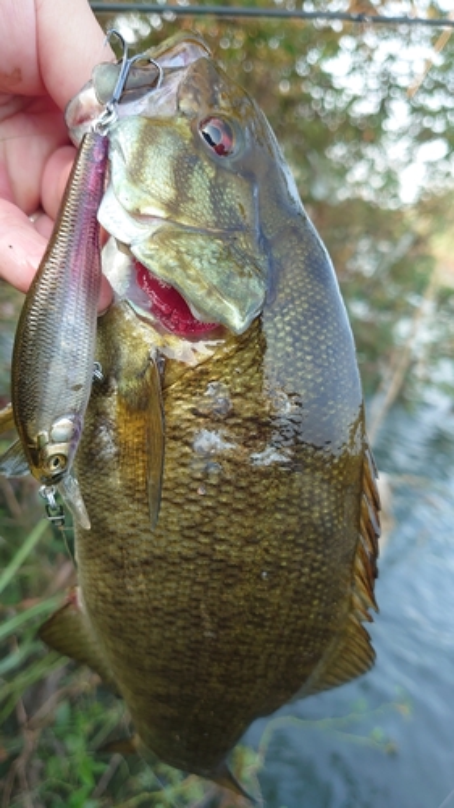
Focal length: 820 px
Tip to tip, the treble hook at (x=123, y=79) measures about 2.4 centimetres.
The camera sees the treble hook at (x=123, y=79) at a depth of 21.7 centimetres.
